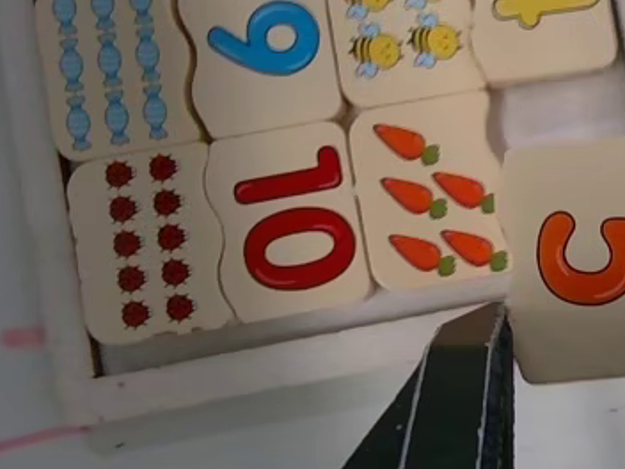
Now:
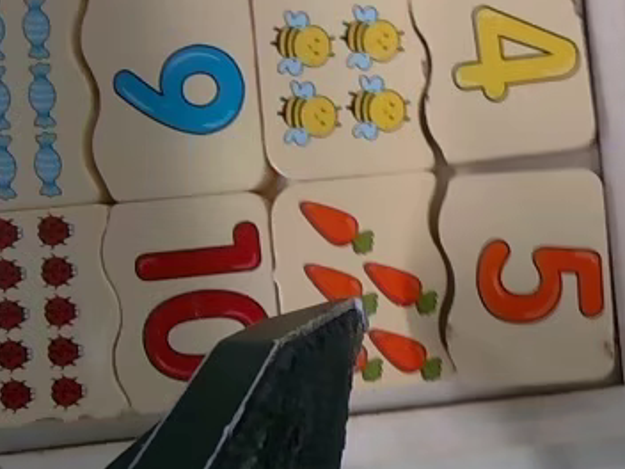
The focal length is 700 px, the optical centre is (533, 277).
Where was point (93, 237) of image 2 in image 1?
[196, 170]
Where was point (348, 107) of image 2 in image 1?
[409, 41]
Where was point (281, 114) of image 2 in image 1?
[351, 52]
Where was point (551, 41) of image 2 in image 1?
out of view
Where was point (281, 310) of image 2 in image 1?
[363, 219]
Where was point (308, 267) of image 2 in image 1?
[383, 181]
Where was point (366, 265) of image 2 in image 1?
[434, 175]
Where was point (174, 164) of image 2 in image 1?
[263, 102]
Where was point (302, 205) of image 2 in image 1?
[375, 128]
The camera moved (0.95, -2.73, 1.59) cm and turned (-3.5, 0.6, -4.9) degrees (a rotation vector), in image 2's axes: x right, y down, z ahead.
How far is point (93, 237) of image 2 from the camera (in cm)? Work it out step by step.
Same point in image 1: (196, 170)
Lens distortion: too large to triangulate
Depth by eye ≈ 11.5 cm
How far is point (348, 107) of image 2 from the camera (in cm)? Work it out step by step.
Same point in image 1: (409, 41)
Lens distortion: small
Without the rotation = (409, 41) rotated by (3.5, -0.6, 4.9) degrees = (421, -19)
Parallax in y = -19 - 107 = -126 px
Pixels from centre = -19 - 277 = -296 px
Depth = (focal length × move down - pixels from centre × move ahead) / parallax = (700 × (-2.73) - (-296) × 1.59) / (-126) = (-1911 - (-470.64)) / (-126) = -1440.36 / (-126) = 11.4 cm
